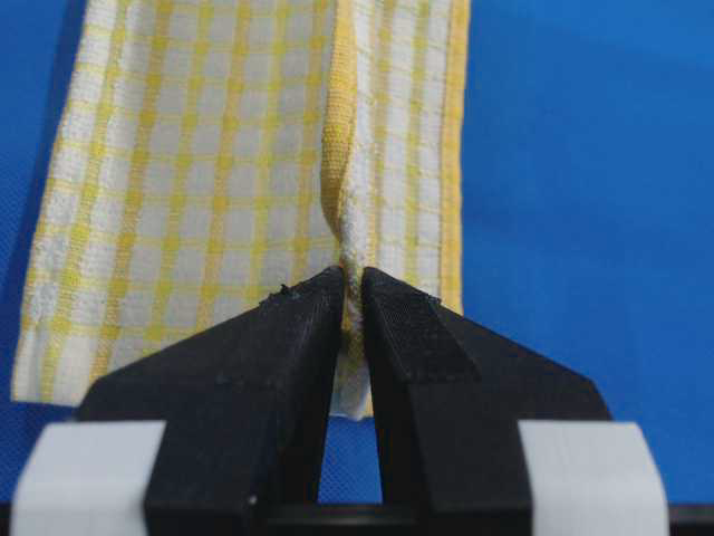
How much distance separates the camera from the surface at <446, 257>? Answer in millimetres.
239 mm
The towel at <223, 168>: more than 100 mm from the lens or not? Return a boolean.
true
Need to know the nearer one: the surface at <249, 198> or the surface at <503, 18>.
the surface at <249, 198>
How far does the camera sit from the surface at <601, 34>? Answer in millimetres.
291 mm
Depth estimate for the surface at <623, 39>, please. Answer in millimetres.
293 mm
